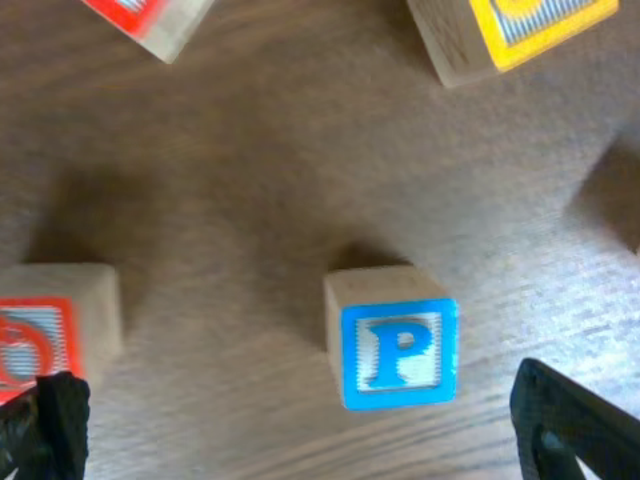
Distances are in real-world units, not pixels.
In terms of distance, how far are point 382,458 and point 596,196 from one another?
116 millimetres

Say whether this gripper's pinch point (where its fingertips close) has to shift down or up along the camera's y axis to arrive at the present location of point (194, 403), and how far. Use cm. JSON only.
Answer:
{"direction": "down", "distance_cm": 2.3}

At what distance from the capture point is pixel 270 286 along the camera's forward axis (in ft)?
0.463

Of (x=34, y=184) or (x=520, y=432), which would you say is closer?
(x=520, y=432)

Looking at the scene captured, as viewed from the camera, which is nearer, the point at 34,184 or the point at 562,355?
the point at 34,184

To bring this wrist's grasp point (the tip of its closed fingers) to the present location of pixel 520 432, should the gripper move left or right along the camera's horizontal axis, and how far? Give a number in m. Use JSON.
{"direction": "right", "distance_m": 0.051}

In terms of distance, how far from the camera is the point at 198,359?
0.144 m

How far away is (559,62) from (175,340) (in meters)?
0.149

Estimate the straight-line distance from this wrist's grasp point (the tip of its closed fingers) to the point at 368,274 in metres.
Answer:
0.055

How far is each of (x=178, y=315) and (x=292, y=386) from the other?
0.046 metres

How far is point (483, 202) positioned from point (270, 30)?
0.085m

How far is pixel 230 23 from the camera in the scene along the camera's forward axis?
4.84 inches

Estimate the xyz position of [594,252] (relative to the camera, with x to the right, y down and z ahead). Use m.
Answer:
(0.091, 0.004, 0.152)

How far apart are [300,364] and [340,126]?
3.15 inches

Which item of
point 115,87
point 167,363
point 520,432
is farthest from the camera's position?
point 167,363

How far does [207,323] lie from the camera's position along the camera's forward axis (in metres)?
0.141

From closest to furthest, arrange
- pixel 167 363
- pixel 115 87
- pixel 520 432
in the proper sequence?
pixel 520 432, pixel 115 87, pixel 167 363

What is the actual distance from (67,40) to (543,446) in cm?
15.4

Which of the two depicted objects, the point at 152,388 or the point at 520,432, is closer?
the point at 520,432

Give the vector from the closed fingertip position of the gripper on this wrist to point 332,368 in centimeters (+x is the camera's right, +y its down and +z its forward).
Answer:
(1.2, 0.7, 4.4)

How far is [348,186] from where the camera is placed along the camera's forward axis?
0.137 meters

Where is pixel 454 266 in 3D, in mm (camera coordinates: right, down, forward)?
(44, 9, 147)

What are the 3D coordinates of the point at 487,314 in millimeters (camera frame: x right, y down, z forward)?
(57, 25, 152)

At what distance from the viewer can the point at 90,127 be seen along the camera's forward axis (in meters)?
0.124

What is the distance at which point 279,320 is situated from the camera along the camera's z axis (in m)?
0.144

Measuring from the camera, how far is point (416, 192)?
140 millimetres

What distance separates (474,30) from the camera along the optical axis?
10.3 cm
